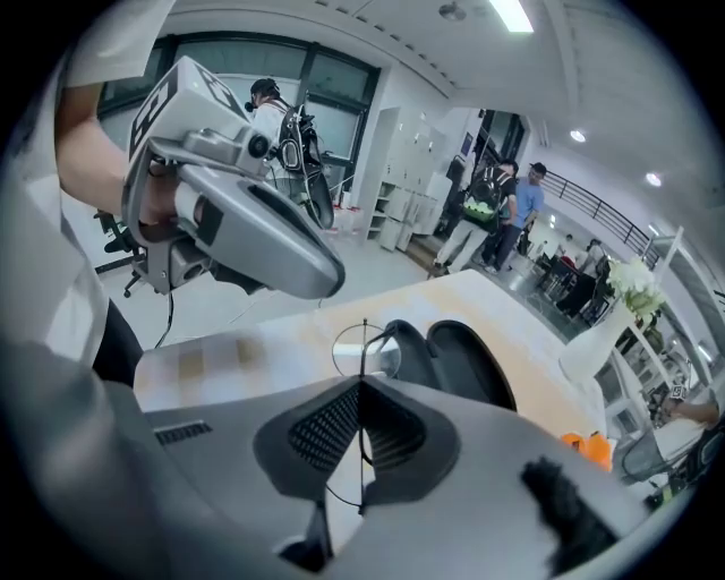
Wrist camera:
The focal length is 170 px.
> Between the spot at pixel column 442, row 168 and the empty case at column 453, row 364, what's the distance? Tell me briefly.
Around 318 cm, point to point.
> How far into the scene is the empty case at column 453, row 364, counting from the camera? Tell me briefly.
Roughly 20 cm from the viewpoint.
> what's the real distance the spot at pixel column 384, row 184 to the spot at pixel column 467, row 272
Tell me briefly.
About 197 cm.
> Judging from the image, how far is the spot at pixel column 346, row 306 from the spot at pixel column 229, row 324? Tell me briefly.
That's roughly 125 cm.
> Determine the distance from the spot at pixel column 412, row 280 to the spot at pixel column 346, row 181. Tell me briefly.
Straight line: 172 cm.
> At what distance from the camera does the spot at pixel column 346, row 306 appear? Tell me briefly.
The spot at pixel column 346, row 306 sits about 26 cm away.
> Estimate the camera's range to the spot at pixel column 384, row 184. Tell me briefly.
197 cm or so.
